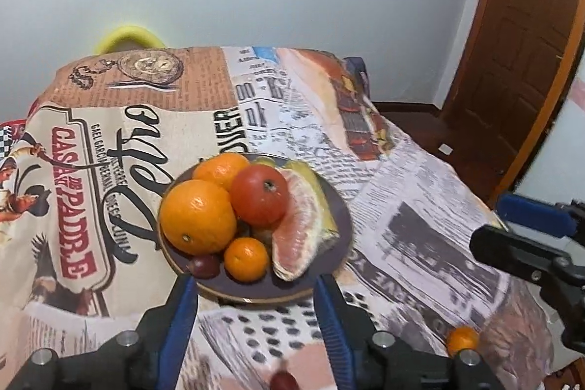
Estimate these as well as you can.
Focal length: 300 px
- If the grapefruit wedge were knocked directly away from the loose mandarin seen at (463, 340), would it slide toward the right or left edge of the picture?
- Left
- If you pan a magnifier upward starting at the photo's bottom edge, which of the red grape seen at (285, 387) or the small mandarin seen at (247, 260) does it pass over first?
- The red grape
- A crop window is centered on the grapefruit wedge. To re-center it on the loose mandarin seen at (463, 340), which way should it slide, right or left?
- Right
